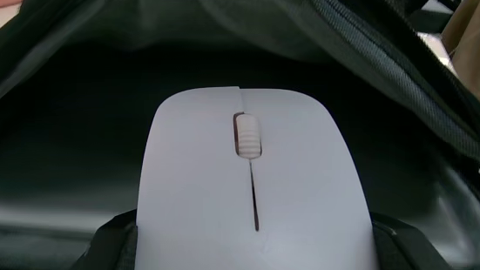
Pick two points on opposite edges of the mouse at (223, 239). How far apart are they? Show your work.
Physical size ≈ 5.4 cm
Edge pixels: (138, 239), (372, 239)
Size in pixels = 372 - 138 = 234 px
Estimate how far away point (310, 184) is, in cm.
8.6
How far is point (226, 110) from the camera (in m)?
0.101
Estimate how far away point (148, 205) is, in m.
0.083
